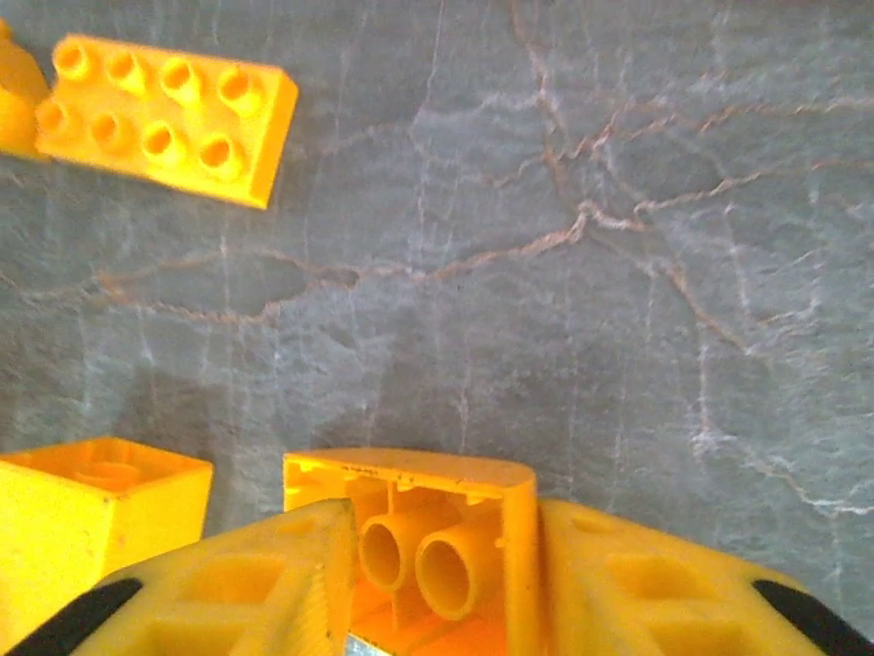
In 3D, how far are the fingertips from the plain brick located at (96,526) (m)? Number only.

0.066

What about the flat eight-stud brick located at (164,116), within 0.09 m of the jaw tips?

no

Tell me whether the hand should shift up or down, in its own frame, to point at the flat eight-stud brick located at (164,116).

up

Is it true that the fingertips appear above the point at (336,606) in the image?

yes

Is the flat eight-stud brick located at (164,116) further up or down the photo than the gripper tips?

up

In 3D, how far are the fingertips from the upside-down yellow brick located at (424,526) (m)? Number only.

0.005

